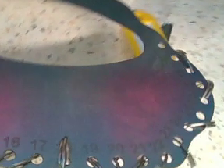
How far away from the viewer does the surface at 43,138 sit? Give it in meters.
Estimated at 0.107 m.
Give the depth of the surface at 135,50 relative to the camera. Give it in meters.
Approximately 0.199 m.
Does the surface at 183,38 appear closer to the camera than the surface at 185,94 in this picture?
No.
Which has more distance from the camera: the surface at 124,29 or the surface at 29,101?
The surface at 124,29 is further away.
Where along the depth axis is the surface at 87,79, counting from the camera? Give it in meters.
It's about 0.133 m away.
